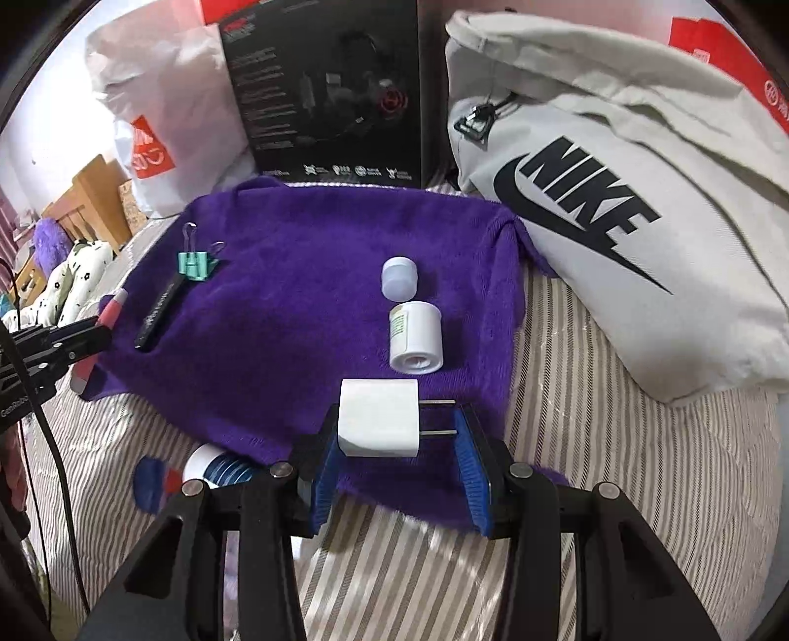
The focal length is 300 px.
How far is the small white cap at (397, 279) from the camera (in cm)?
19.2
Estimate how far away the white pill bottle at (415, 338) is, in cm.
15.8
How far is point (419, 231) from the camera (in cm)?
23.0
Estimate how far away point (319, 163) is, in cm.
28.7
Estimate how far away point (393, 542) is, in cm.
12.8
